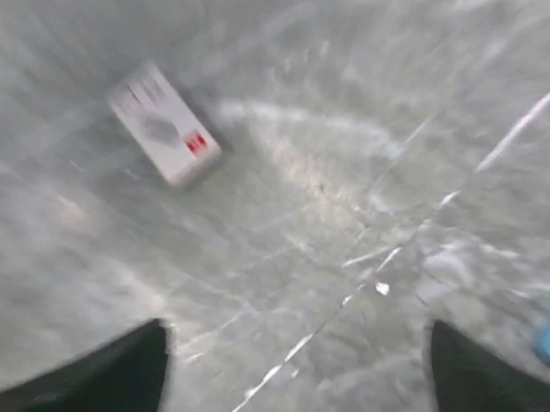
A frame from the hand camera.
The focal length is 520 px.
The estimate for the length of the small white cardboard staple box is 0.063 meters.
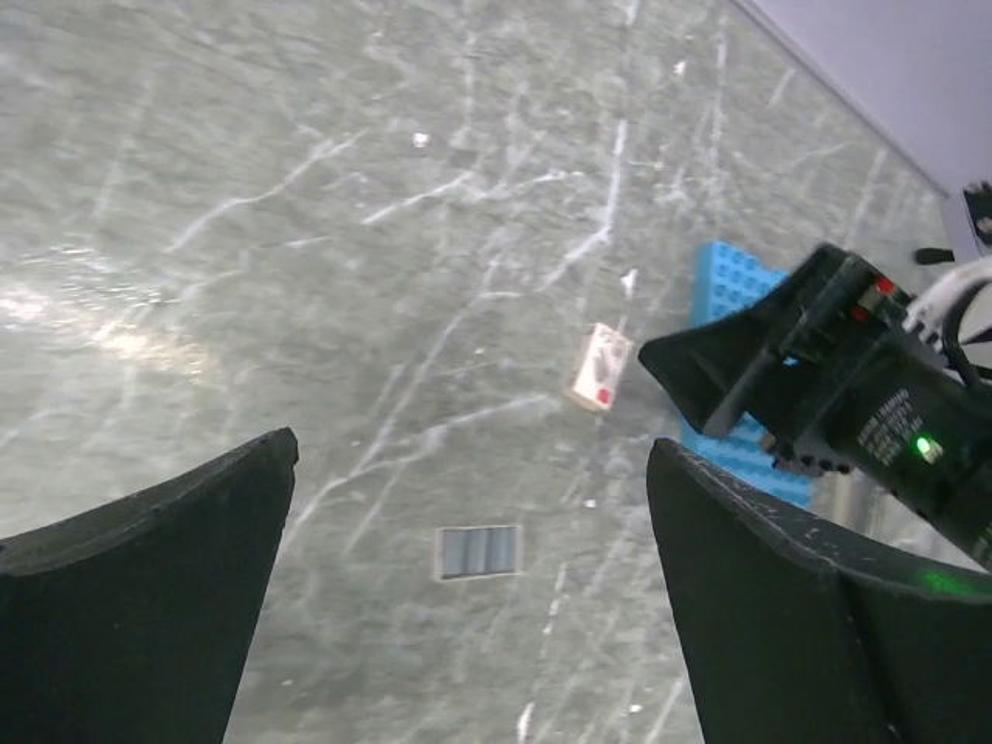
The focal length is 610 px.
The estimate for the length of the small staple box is 0.055 meters.
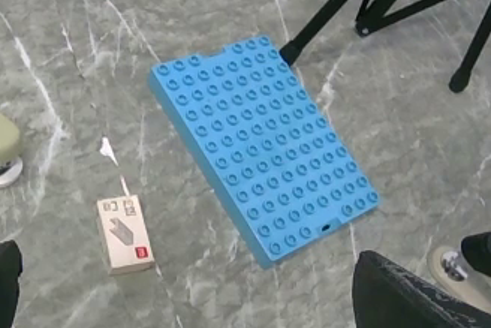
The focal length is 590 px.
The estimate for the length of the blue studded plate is 0.183 meters.
